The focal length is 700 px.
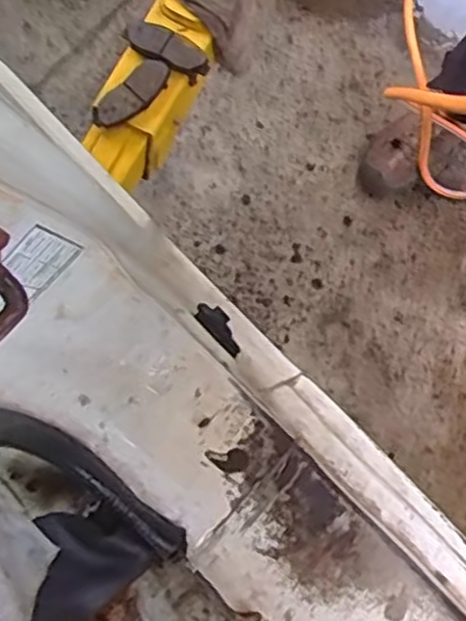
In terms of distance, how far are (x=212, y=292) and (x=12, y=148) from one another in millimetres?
246

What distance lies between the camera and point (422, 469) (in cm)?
120.6

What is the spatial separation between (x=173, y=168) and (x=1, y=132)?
103.8 centimetres

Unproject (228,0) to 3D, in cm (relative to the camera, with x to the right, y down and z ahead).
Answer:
(-0.8, -44.4, 96.0)

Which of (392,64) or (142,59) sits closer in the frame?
(142,59)

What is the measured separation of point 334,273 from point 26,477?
0.895 meters

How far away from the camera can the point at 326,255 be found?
4.054 feet

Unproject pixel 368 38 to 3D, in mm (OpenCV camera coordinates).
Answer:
(253, -509, 1249)

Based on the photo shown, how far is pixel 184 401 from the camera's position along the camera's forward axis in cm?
40.0

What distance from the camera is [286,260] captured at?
123.8 centimetres

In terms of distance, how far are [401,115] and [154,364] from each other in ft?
3.174

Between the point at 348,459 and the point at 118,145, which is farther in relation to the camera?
the point at 118,145

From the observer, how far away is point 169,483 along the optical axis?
381 mm

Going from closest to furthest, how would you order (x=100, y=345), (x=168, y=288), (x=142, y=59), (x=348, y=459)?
(x=100, y=345)
(x=348, y=459)
(x=168, y=288)
(x=142, y=59)

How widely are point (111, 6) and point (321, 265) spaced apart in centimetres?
61.9

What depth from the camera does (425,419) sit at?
1206mm

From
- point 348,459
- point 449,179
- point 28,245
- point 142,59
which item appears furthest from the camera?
point 449,179

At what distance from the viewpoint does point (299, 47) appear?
1.260m

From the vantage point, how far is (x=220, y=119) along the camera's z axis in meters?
1.260

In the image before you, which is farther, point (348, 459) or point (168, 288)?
point (168, 288)

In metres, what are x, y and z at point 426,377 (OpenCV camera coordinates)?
(0.331, 0.113, 1.209)

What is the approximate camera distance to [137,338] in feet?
1.269

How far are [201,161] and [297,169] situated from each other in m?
0.175
